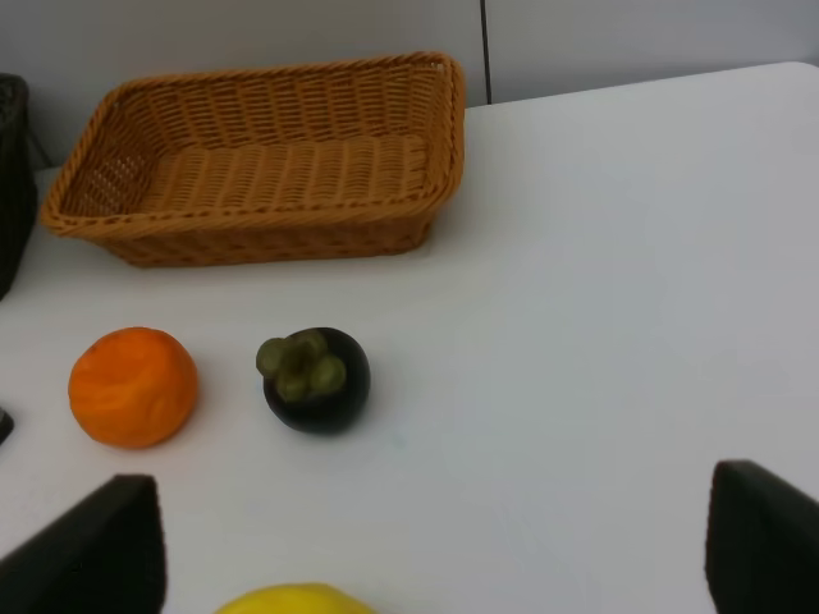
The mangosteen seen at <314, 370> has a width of 0.060 m.
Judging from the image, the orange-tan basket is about 0.291 m long.
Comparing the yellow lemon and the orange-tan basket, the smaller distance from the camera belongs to the yellow lemon.
